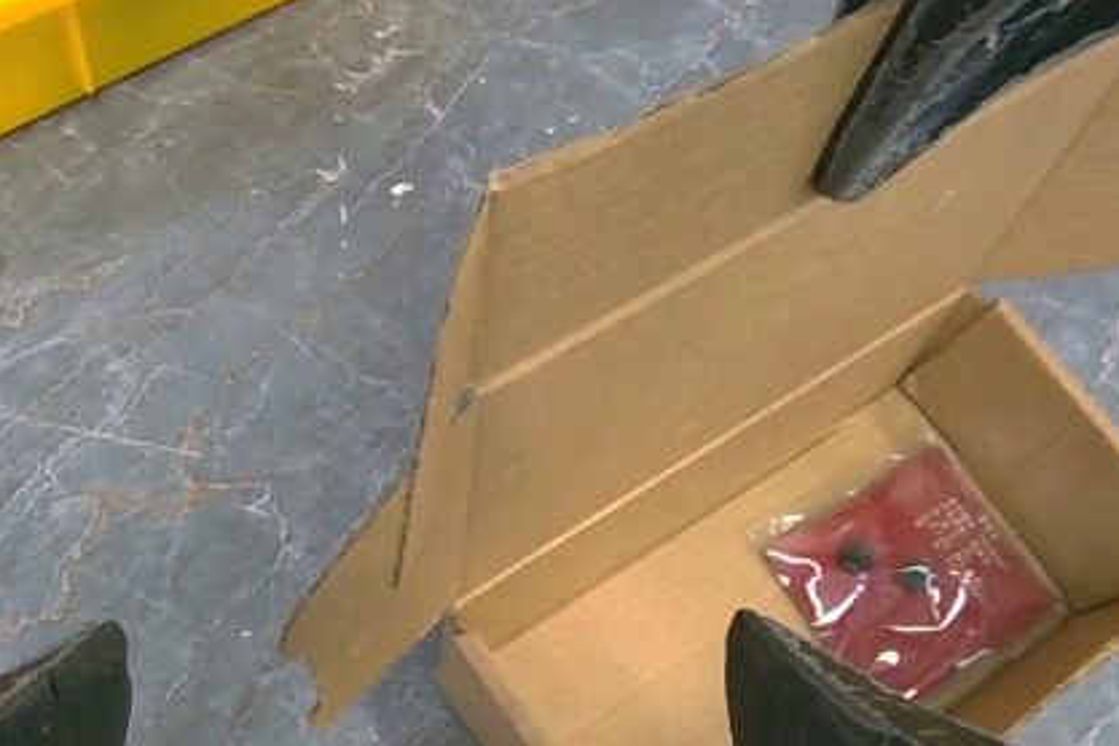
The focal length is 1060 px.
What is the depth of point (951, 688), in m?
0.304
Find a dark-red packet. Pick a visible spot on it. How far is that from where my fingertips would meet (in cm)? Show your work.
Where the fingertips would meet: pixel (423, 652), depth ≈ 14.9 cm
Dark-red packet: pixel (911, 580), depth ≈ 31.5 cm
Forward = object depth - fingertip depth = 31.5 - 14.9 = 16.6 cm
Right of the fingertips ≈ 14.4 cm
Down from the fingertips ≈ 0.0 cm
Straight-line distance = √(forward² + right² + down²) = √(16.6² + 14.4² + 0.0²) = 22.0 cm
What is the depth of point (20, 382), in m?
0.316
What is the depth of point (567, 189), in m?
0.127
